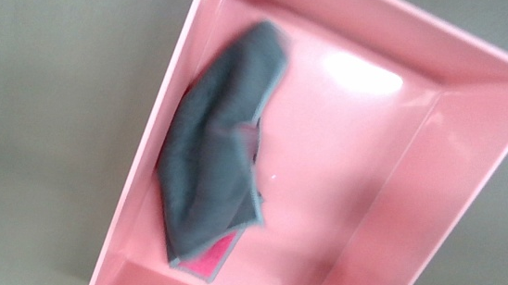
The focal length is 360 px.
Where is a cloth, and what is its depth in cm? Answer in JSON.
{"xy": [211, 170], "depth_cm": 33.9}
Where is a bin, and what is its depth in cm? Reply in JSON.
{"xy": [397, 243], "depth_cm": 31.1}
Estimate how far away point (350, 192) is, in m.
0.367
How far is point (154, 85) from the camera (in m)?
0.339
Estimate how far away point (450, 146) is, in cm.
29.5
